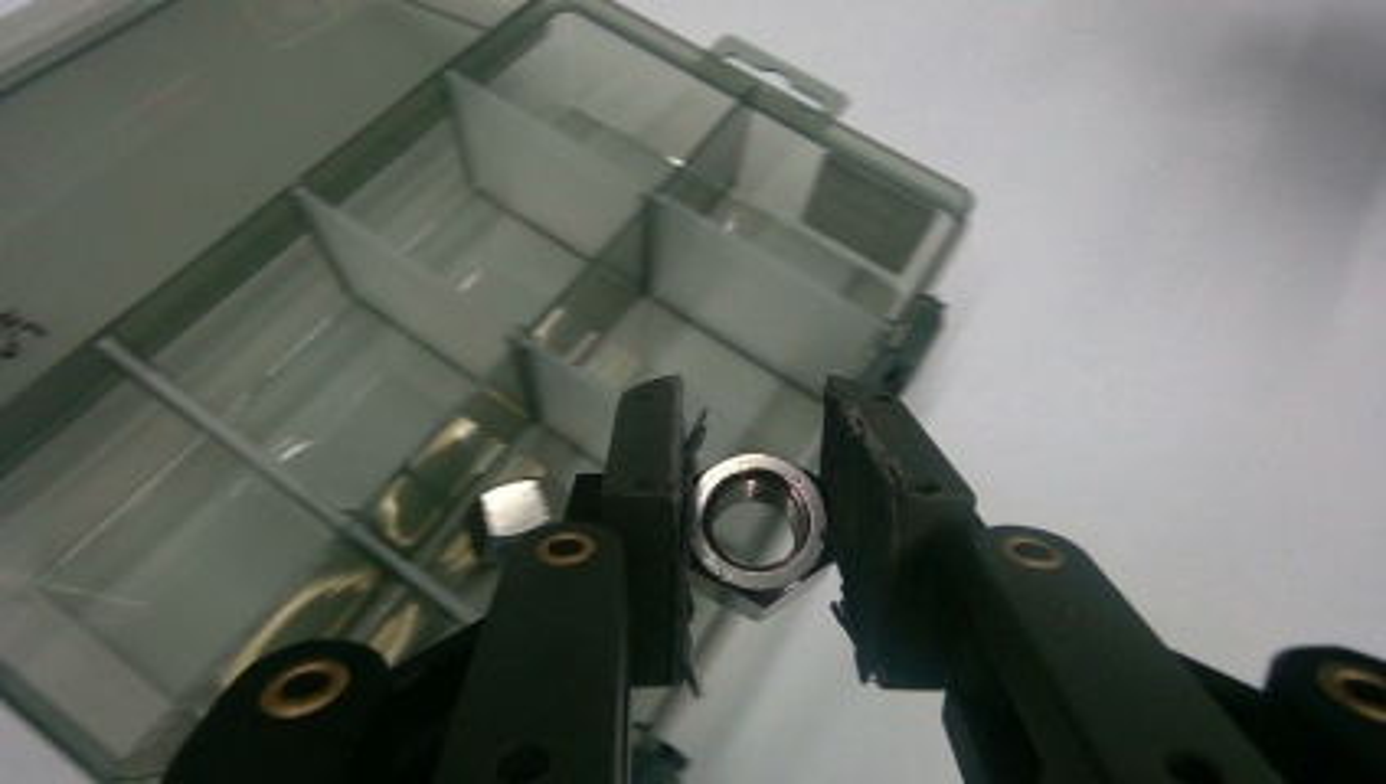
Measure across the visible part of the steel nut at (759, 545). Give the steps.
Real size ~ 2.0 cm
Edges: (753, 454), (764, 614)
Size in the image = sqrt((764 - 753)**2 + (614 - 454)**2) = 160 px
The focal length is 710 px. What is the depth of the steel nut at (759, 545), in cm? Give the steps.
Depth = focal length * real size / size in the image = 710 * 2.0 / 160 = 8.9 cm
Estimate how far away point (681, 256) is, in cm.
17.9
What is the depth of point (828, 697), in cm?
16.1
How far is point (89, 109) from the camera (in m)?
0.211
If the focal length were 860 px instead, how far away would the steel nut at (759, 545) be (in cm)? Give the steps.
Depth = focal length * real size / size in the image = 860 * 2.0 / 160 = 10.8 cm
